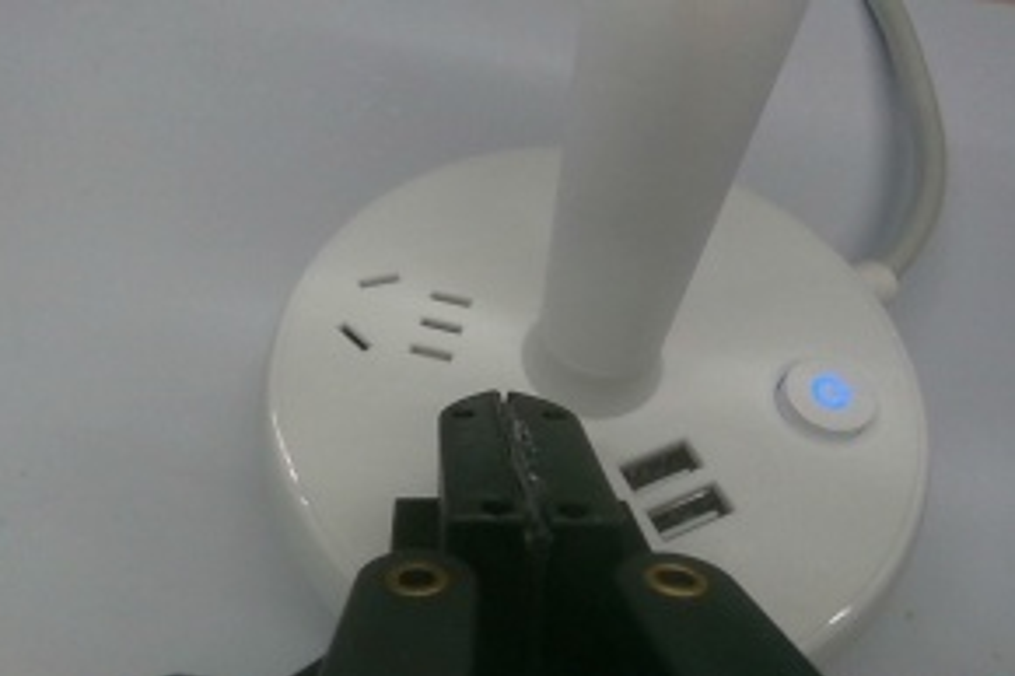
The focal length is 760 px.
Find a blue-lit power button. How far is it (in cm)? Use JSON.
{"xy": [827, 397], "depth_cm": 13.1}
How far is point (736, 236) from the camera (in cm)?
15.1
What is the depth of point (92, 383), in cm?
17.0
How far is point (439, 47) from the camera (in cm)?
23.0
